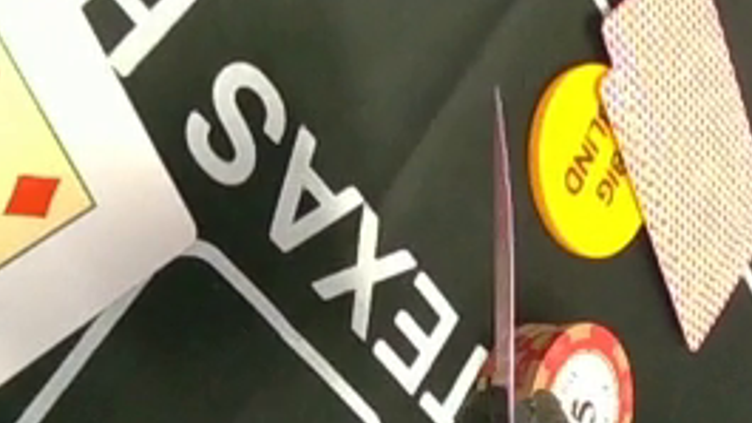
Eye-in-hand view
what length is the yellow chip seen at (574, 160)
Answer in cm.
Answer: Approx. 4.8 centimetres
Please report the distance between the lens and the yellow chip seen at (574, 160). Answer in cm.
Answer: Approx. 27.7 centimetres
